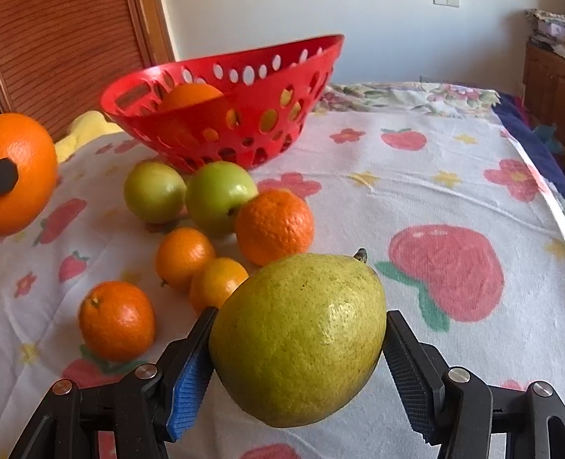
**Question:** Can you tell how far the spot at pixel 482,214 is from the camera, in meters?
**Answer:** I'd estimate 0.19 meters.

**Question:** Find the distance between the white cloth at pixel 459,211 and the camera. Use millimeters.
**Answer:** Its depth is about 198 millimeters.

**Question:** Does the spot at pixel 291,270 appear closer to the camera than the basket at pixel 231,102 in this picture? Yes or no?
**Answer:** yes

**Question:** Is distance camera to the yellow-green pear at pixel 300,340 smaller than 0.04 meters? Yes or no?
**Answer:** no

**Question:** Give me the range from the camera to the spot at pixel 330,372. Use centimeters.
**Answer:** Approximately 8 centimeters.

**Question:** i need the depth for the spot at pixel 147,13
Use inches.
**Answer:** Looks like 64 inches.

